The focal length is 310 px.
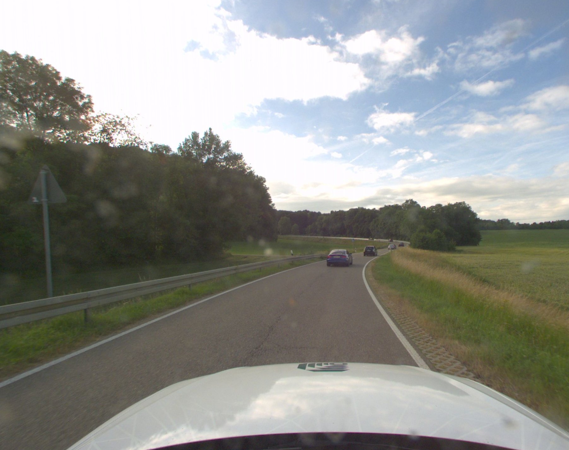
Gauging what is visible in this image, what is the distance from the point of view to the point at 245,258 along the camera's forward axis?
2000 inches

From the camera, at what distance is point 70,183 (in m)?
36.2

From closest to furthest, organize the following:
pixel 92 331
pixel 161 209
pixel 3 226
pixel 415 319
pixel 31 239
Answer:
pixel 92 331
pixel 415 319
pixel 31 239
pixel 3 226
pixel 161 209

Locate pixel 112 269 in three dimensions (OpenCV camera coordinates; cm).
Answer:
(-1991, 534, 3830)

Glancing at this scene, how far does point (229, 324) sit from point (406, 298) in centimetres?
530

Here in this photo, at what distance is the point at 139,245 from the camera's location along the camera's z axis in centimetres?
4386

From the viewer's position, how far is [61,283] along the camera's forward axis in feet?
104

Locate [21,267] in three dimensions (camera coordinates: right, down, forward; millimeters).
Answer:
(-25998, 4347, 33592)

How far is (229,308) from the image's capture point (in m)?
7.76

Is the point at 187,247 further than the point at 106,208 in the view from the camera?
Yes

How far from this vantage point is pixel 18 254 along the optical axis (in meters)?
33.8

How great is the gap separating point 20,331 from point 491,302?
9417 millimetres

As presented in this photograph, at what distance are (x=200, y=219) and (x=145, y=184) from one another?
26.3 ft

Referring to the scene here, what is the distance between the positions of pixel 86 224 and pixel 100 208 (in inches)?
86.6

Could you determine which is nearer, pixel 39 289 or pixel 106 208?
pixel 39 289

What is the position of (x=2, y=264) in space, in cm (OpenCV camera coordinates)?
(-2708, 388, 3286)

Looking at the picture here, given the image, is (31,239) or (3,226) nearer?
(31,239)

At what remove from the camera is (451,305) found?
7603mm

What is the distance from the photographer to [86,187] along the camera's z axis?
123ft

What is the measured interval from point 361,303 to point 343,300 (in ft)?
2.08

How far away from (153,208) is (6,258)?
14.6 metres

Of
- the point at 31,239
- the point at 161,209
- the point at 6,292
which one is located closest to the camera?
the point at 6,292

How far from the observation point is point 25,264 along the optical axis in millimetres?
33948
